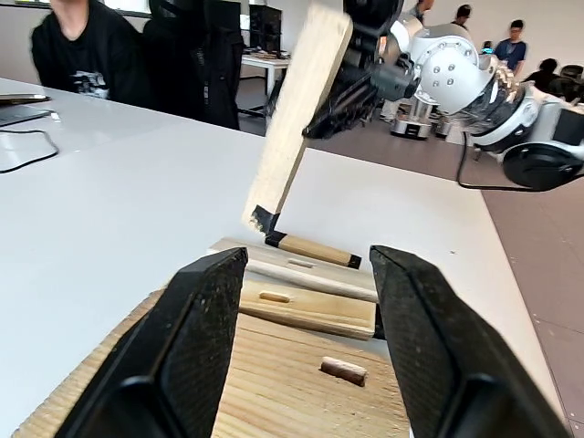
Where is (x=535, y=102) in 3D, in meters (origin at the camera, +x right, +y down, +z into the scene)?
(0.229, -0.130, 0.267)

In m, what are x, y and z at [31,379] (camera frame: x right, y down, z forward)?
(-0.197, 0.105, 0.200)

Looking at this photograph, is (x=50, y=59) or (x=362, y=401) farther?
(x=50, y=59)

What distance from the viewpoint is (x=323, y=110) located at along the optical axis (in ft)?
0.702

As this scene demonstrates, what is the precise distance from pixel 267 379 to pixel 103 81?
1051 mm

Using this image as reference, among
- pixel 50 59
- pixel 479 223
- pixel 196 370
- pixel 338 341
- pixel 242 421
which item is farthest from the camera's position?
pixel 50 59

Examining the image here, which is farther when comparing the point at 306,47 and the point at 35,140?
the point at 35,140

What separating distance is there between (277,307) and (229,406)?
93 millimetres

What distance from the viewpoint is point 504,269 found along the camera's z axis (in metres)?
0.390

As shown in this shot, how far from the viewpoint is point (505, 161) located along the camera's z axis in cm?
30.0

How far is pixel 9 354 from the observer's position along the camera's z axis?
211 mm

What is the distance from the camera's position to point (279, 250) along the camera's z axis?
33.1 cm

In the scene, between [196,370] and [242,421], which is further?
[242,421]

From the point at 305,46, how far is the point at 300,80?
0.072ft

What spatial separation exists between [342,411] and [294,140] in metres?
0.209

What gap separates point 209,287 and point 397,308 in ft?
0.165

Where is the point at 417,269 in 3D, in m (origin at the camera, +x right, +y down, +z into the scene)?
(0.031, 0.009, 0.072)

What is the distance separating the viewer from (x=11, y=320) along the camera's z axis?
23.5 centimetres

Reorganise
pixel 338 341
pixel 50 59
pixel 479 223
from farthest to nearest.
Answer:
pixel 50 59
pixel 479 223
pixel 338 341

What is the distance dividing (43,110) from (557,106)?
1.025 metres

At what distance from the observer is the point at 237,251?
0.096 metres

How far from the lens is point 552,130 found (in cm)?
26.4

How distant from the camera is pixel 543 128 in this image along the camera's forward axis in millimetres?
268
